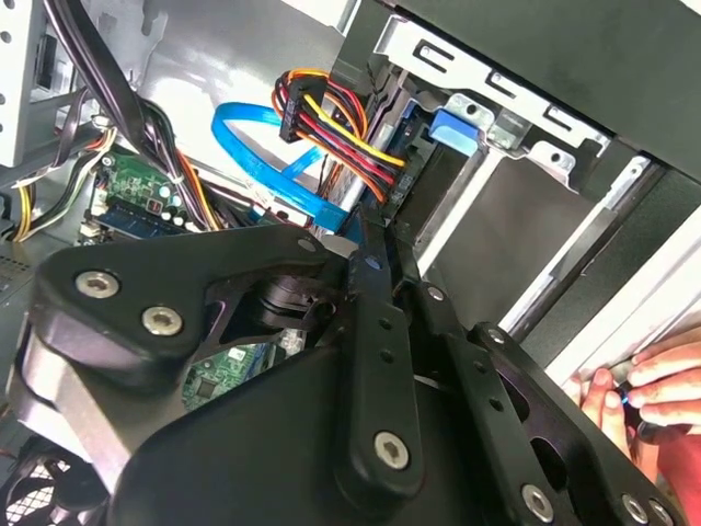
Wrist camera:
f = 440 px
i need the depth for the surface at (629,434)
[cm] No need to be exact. 39
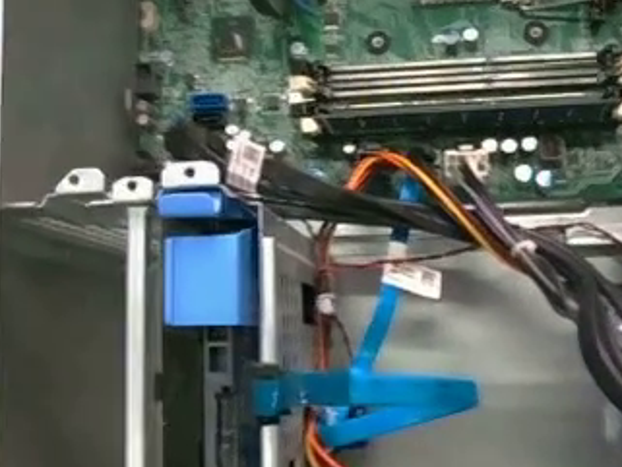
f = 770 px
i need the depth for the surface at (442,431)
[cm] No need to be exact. 36
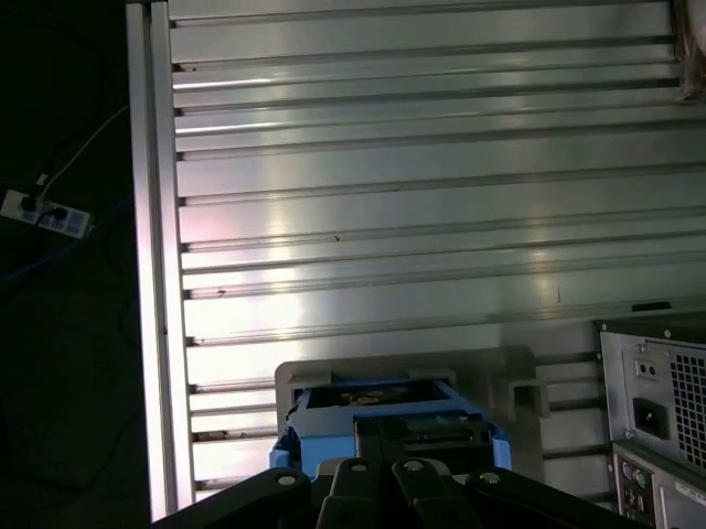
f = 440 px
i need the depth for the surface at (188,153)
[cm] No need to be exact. 38
